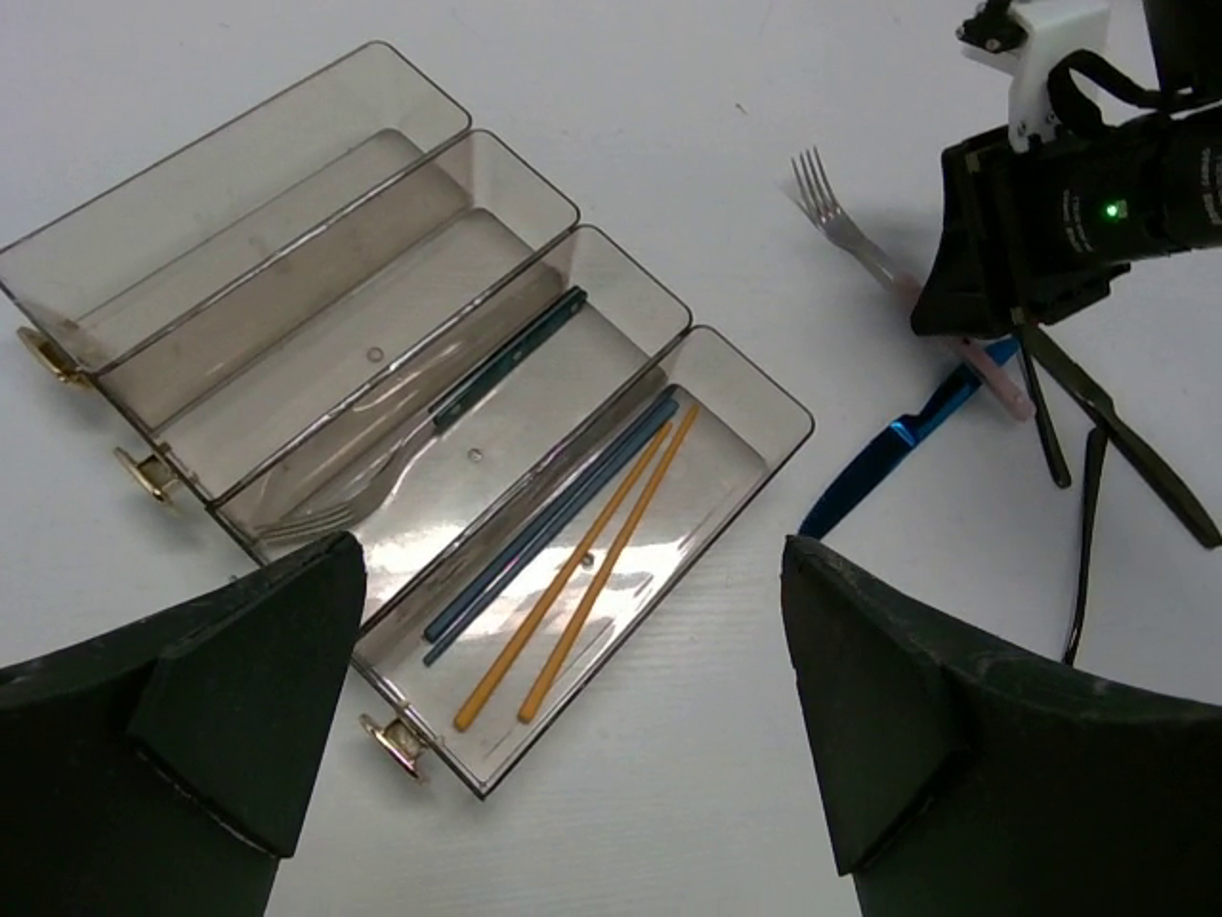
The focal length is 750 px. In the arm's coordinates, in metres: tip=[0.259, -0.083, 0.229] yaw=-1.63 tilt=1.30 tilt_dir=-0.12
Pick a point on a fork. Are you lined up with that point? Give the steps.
Fork: at (821, 205)
Spot straight below the gripper: (501, 687)
Error right in the picture ≈ 0.190 m
Error up in the picture ≈ 0.305 m
Picture right, in the arm's axes = (cos(yaw), sin(yaw)) = (cos(-1.63), sin(-1.63)) = (-0.059, -0.998)
Picture up, in the arm's axes = (-sin(yaw), cos(yaw)) = (0.998, -0.059)
Move = error right × picture right + error up × picture up = 0.190 × (-0.059, -0.998) + 0.305 × (0.998, -0.059) = (0.293, -0.208) m
Target = tip + move = (0.259, -0.083) + (0.293, -0.208) = (0.552, -0.291) m
Distance to move = √(0.293² + (-0.208)²) = 0.359 m
Lined up (within 0.02 m)? 0.359 ≥ 0.02, so no
